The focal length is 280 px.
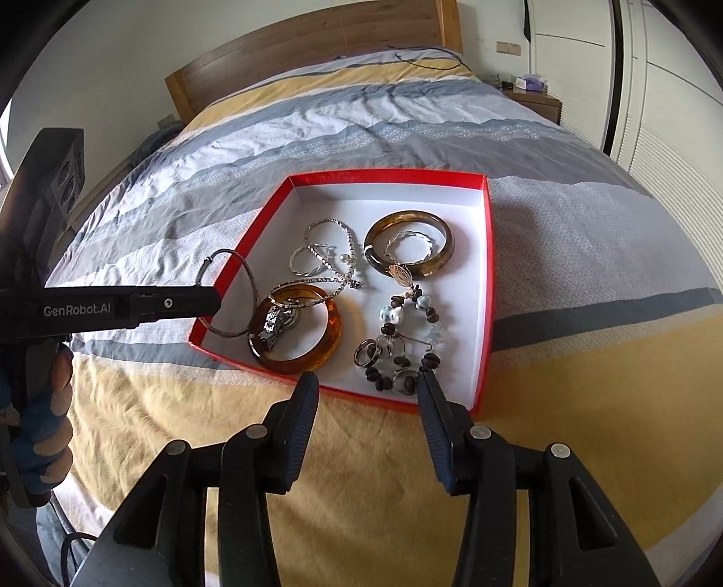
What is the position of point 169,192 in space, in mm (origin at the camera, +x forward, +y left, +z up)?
(486, 462, 270)

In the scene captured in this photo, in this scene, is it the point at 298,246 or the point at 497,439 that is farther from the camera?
the point at 298,246

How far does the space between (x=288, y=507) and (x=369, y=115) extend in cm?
65.1

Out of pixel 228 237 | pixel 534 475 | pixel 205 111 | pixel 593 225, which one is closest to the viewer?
pixel 534 475

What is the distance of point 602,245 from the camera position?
0.628 ft

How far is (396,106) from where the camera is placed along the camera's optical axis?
1.778 feet

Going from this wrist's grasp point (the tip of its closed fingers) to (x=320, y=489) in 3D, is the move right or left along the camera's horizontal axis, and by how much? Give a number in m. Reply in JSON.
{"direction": "left", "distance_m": 0.029}

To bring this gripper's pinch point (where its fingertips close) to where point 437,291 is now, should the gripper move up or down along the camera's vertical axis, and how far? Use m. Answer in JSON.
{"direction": "up", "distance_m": 0.049}

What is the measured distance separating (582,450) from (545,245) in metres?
0.167

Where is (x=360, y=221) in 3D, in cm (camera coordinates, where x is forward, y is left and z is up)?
(26.0, 0.7, 8.3)

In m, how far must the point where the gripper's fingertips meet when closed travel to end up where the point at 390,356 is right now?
0.054

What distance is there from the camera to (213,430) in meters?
0.167

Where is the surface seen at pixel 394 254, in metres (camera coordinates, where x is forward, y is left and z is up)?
(0.228, -0.022, 0.044)

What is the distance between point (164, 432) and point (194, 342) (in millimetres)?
88

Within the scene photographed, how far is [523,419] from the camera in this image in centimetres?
13.8

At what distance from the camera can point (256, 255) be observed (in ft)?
0.791

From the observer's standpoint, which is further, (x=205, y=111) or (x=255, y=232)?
(x=205, y=111)

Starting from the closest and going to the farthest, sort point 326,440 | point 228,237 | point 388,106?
point 326,440 < point 228,237 < point 388,106

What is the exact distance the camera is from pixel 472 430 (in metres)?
0.076

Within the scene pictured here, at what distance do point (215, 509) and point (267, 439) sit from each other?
13.3cm

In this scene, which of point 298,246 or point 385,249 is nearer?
point 385,249

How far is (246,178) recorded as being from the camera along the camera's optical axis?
1.316 ft

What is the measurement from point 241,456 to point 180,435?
16.3 centimetres

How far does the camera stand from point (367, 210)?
267mm

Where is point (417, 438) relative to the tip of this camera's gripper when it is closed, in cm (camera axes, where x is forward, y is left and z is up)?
(2.0, -2.8, -4.0)

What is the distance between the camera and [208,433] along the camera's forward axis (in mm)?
166

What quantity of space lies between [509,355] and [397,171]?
0.188 m
